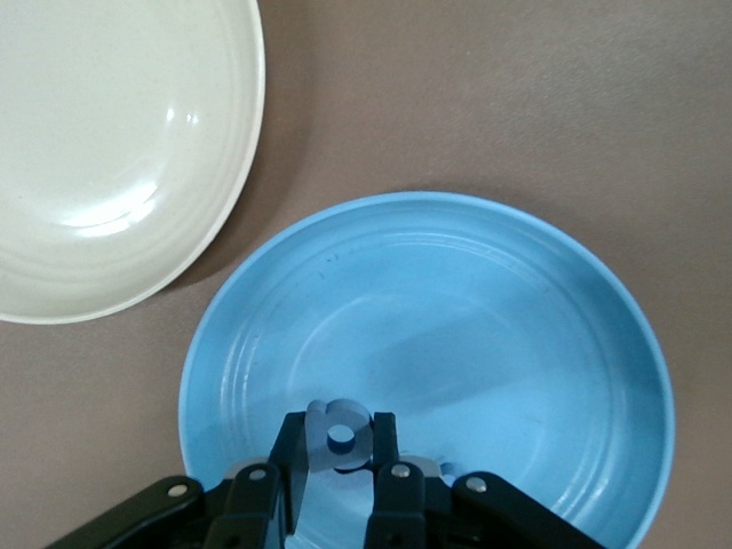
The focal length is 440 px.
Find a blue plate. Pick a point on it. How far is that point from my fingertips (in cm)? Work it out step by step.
Where the fingertips would meet: at (339, 437), depth: about 16.4 cm
Blue plate: at (446, 311), depth: about 19.2 cm
Ahead = object depth - fingertip depth = 19.2 - 16.4 = 2.8 cm
Right of the fingertips: about 4.5 cm
Down from the fingertips: about -4.4 cm
Straight-line distance = sqrt(ahead^2 + right^2 + down^2) = sqrt(2.8^2 + 4.5^2 + (-4.4)^2) = 6.9 cm
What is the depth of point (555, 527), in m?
0.09
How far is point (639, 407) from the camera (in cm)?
17.9
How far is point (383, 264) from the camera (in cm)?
18.7
